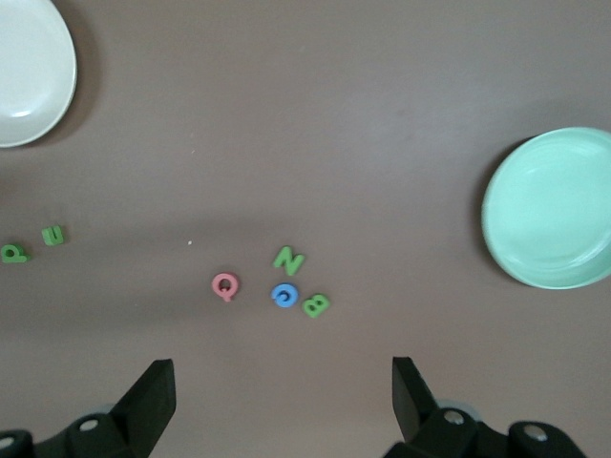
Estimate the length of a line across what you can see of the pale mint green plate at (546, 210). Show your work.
Physical span ≈ 19.3 cm
Edges: (546, 133), (546, 287)
Apparent span = 287 - 133 = 154 px
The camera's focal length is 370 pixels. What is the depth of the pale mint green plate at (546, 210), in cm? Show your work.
Depth = focal length × physical span / apparent span = 370 × 19.3 / 154 = 46.4 cm
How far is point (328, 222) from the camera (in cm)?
48.1
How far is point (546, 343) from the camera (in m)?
0.501
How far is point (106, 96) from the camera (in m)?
0.461
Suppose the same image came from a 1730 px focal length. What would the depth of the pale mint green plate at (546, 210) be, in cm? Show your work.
Depth = focal length × physical span / apparent span = 1730 × 19.3 / 154 = 216.8 cm
